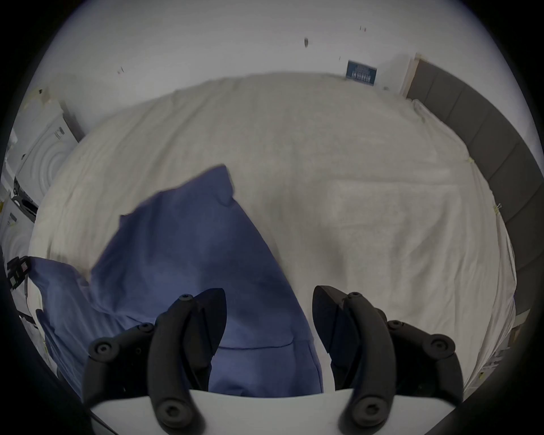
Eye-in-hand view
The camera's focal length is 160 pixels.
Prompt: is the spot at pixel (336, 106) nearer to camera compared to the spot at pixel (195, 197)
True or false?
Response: False

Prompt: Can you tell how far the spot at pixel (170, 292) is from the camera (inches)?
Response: It's 6.4 inches away.

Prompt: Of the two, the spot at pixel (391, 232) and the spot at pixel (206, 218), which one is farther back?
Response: Farther: the spot at pixel (206, 218)

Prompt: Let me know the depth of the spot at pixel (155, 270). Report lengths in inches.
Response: About 6.8 inches.

